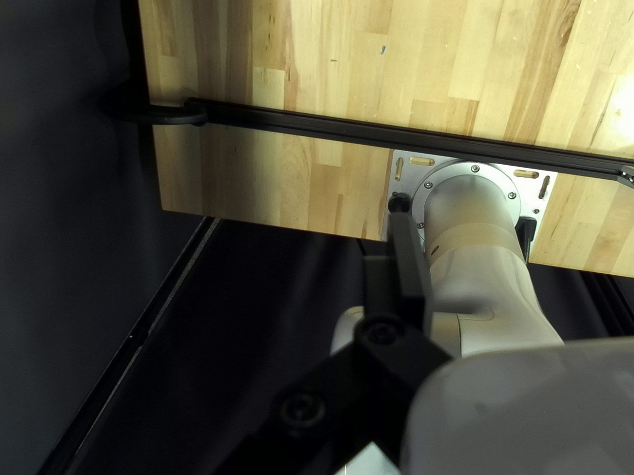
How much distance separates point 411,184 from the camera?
0.60 m

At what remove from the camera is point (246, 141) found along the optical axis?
61.7 centimetres

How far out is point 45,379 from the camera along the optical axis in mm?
618

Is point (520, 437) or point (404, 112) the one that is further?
point (404, 112)

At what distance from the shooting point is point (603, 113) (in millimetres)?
529

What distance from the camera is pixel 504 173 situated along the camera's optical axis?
0.57 meters

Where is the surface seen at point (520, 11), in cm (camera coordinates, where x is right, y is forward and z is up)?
(19.8, 49.0, 21.9)

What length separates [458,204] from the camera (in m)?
0.51

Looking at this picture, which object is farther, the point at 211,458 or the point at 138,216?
the point at 138,216

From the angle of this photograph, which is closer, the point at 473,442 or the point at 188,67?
the point at 473,442

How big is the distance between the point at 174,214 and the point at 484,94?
0.55 metres

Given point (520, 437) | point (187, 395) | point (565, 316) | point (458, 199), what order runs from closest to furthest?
point (520, 437), point (458, 199), point (187, 395), point (565, 316)

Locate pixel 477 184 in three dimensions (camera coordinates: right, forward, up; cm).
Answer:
(16.8, 53.3, 5.5)

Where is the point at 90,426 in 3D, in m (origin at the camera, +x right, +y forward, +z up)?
(-0.289, 0.685, -0.243)

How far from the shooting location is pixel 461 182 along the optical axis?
1.783 ft

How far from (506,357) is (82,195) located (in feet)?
2.11

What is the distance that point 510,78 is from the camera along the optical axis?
526 millimetres

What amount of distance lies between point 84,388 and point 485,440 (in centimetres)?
73.2

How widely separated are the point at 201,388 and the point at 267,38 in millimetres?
492

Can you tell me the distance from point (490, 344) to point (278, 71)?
369 millimetres

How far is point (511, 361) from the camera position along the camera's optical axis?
74 millimetres

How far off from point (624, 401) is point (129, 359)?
0.78m

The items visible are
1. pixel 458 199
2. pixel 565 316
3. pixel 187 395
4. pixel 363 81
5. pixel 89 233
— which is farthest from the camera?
pixel 565 316
